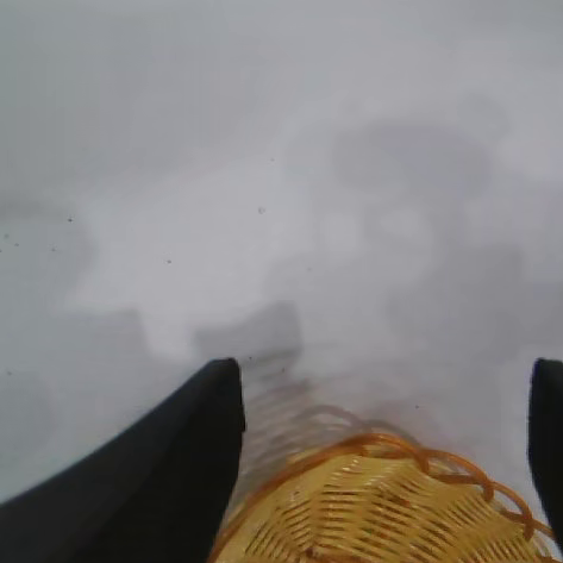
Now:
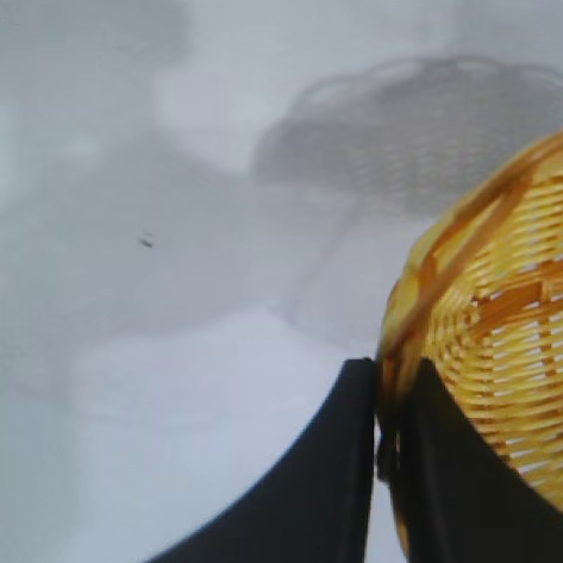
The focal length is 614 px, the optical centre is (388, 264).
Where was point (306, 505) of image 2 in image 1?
on the gripper
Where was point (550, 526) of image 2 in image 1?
on the gripper
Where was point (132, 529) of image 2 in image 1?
out of view
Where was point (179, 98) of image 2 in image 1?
[227, 321]
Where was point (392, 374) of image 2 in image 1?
on the gripper
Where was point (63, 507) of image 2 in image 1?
out of view
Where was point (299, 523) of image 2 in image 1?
on the gripper
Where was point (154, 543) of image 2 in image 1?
out of view
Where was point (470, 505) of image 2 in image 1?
on the gripper
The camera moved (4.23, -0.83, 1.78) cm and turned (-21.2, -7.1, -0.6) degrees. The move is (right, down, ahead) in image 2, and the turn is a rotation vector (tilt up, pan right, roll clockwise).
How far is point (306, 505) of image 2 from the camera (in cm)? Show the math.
Same point in image 1: it moves with the camera, so can't triangulate
Estimated depth: about 7.3 cm
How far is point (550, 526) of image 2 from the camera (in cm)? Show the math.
Same point in image 1: it moves with the camera, so can't triangulate
Estimated depth: about 6.9 cm
